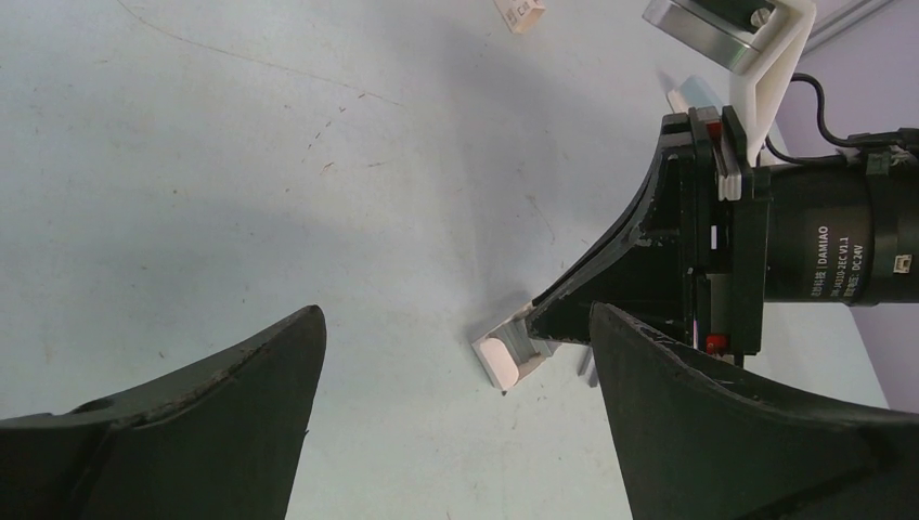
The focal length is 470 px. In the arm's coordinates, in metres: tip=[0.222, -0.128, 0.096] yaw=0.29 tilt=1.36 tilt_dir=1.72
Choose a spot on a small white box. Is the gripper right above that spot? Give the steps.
Small white box: pixel (521, 21)
Spot straight below the gripper: (348, 370)
Gap right in the image ≈ 0.116 m
Gap up in the image ≈ 0.309 m
Image right, in the arm's axes = (cos(yaw), sin(yaw)) = (cos(0.29), sin(0.29)) = (0.958, 0.286)
Image up, in the arm's axes = (-sin(yaw), cos(yaw)) = (-0.286, 0.958)
Move = gap right * image right + gap up * image up = 0.116 * (0.958, 0.286) + 0.309 * (-0.286, 0.958) = (0.023, 0.329) m
Goal = tip + move = (0.222, -0.128) + (0.023, 0.329) = (0.245, 0.201) m
Length of the move = sqrt(0.023^2 + 0.329^2) = 0.330 m
Lined up (within 0.02 m)? 0.330 >= 0.02, so no
